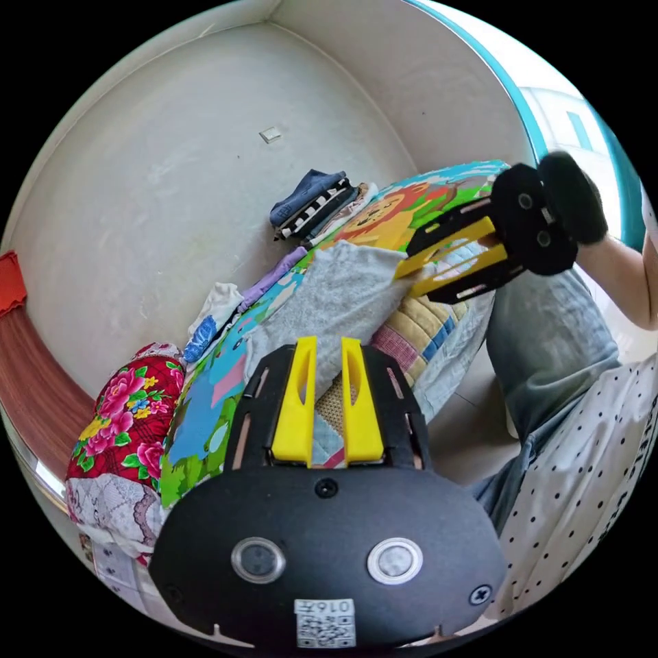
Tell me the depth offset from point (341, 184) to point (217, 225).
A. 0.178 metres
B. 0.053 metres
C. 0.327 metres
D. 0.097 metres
A. 0.178 metres

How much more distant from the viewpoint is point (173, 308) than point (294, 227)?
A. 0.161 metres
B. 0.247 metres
A. 0.161 metres

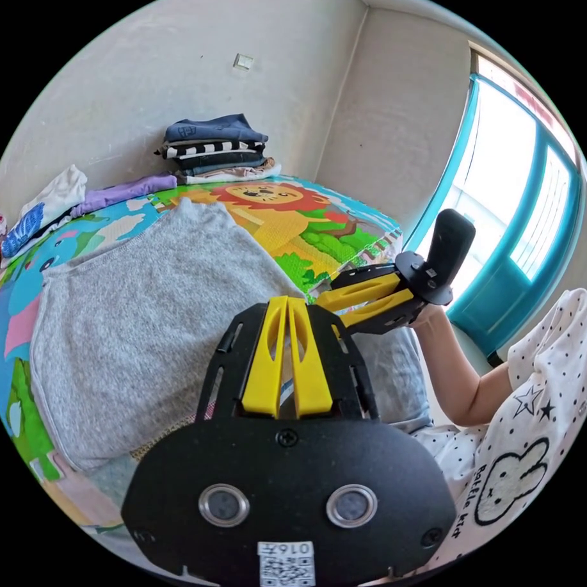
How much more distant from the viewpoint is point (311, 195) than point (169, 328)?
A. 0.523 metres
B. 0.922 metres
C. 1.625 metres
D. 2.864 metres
A. 0.523 metres

